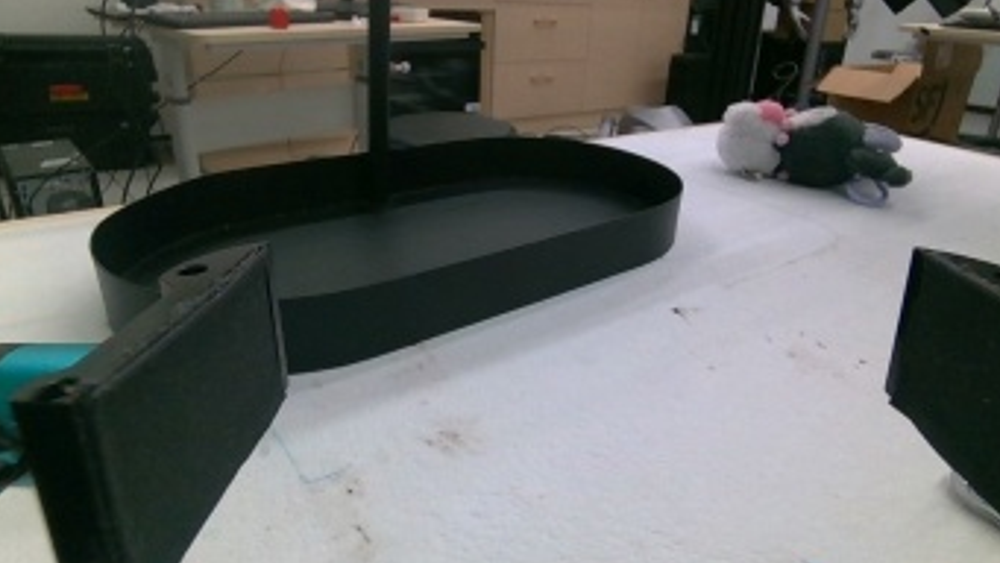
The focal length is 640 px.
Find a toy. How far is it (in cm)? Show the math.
Position in the image: (813, 148)
Opposite edges: (721, 126), (904, 168)
Span in the image = sqrt((904 - 721)^2 + (168 - 126)^2) = 188 px
True span ≈ 12.5 cm
Distance = focal length * true span / span in the image = 640 * 12.5 / 188 = 42.6 cm
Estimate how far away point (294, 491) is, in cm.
17.4
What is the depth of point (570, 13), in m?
3.093
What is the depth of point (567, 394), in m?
0.221
